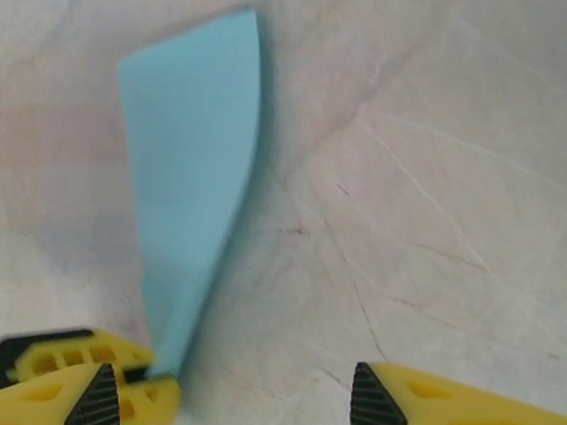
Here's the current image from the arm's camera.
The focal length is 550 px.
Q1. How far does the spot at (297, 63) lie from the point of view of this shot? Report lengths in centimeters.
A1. ~18 cm.

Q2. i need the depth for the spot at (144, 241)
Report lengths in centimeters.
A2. ~26 cm.

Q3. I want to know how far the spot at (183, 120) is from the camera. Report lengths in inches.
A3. ~9 in.

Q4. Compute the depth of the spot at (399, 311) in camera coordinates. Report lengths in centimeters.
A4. ~16 cm.

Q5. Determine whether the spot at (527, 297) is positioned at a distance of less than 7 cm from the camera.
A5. No.

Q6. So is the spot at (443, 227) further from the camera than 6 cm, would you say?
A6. Yes.

